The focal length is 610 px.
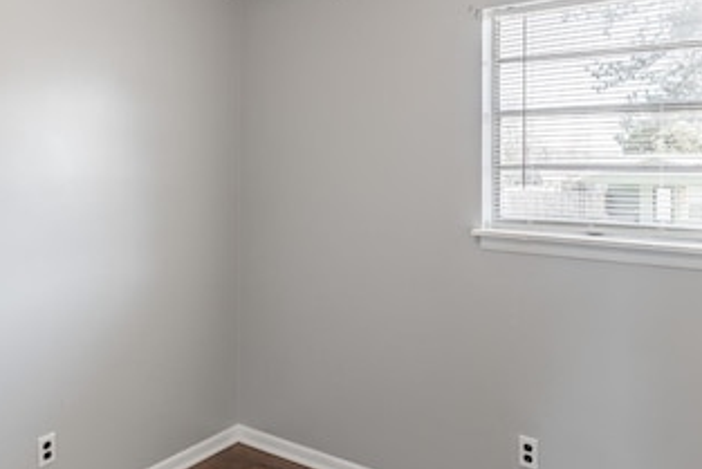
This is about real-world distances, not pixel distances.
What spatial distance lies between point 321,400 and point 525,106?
1.73 metres

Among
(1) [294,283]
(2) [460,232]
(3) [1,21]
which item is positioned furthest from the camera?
(1) [294,283]

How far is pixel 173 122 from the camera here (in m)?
2.95

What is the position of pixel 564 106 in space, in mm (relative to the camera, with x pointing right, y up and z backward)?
(837, 516, -2443)

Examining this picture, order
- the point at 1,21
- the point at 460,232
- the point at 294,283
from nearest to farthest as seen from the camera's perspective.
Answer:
the point at 1,21, the point at 460,232, the point at 294,283

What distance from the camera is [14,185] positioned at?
7.64 ft

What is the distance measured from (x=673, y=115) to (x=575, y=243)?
0.58m

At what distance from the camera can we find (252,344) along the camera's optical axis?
3.39 m

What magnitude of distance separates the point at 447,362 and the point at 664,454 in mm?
850

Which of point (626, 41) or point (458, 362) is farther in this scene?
point (458, 362)

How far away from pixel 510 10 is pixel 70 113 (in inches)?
74.7

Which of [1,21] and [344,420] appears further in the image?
[344,420]

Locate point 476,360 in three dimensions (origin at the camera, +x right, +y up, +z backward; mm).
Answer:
(524, -520, -2698)

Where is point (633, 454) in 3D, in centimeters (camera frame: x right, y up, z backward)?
(102, -79, -240)

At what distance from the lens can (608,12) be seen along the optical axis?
2324mm

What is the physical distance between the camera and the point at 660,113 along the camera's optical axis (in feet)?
7.43

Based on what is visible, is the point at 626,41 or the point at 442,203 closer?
the point at 626,41

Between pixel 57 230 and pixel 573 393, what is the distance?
7.15 feet

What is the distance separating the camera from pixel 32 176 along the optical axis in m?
2.39

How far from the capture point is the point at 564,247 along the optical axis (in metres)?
2.45

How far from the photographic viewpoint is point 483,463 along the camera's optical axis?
2723 mm

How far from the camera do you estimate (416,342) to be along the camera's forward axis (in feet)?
9.33

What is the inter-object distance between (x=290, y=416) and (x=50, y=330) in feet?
4.34
